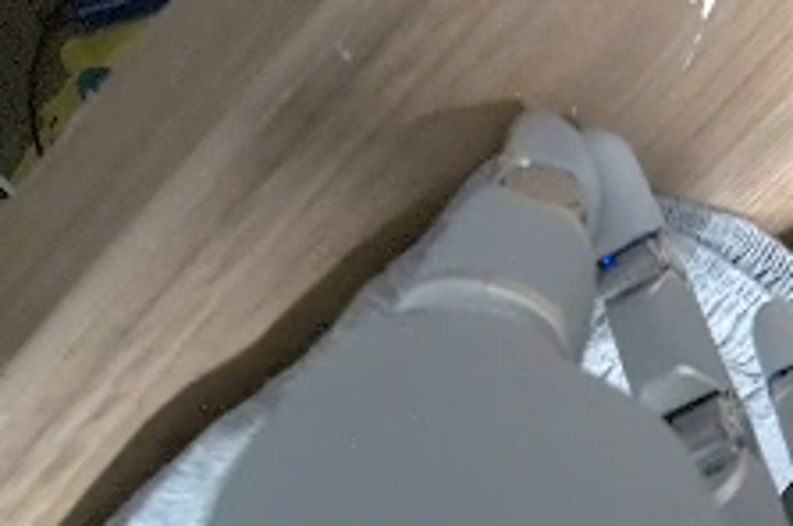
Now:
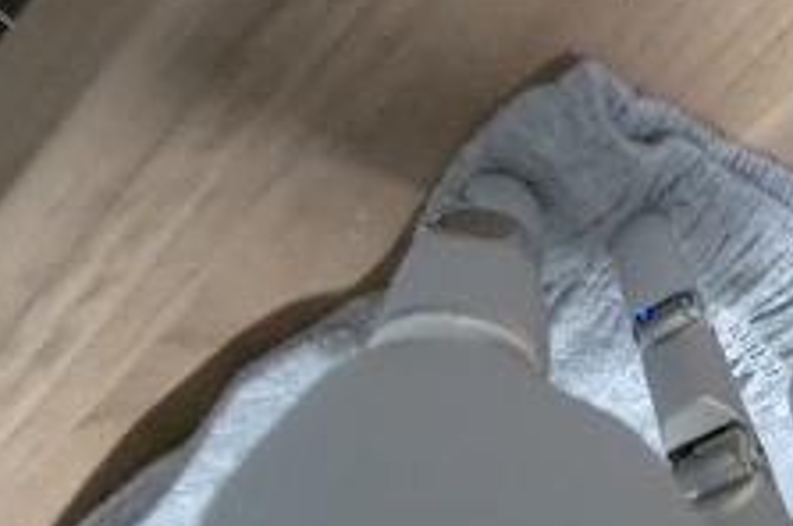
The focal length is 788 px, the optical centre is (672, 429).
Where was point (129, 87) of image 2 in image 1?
[146, 239]
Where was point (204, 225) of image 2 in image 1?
[201, 343]
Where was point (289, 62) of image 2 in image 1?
[284, 203]
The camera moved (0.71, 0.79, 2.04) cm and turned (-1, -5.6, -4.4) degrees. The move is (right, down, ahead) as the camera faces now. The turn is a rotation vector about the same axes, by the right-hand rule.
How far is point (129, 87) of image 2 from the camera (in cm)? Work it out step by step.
In image 1: (146, 239)
Lens distortion: small, but non-square pixels can throw off triangulation
Estimated depth ≈ 10.5 cm
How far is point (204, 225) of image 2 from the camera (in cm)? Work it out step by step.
In image 1: (201, 343)
Lens distortion: small, but non-square pixels can throw off triangulation
Estimated depth ≈ 12.8 cm
